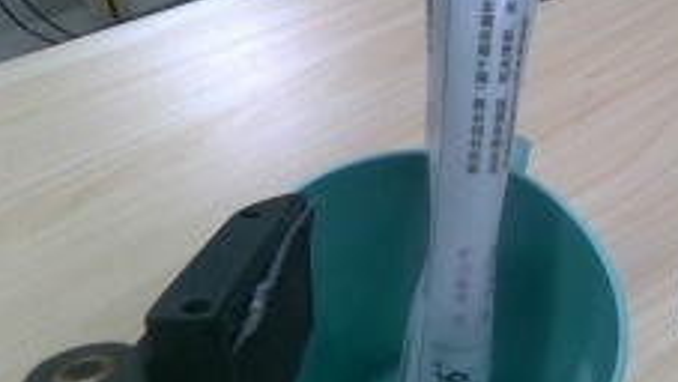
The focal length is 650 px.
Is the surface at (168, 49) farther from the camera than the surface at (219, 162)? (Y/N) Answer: Y.
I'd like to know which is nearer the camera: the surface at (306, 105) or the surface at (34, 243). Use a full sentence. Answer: Of the surface at (34, 243) and the surface at (306, 105), the one nearer the lens is the surface at (34, 243).
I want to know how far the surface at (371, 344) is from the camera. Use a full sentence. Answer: From where the picture was taken, the surface at (371, 344) is about 219 millimeters away.
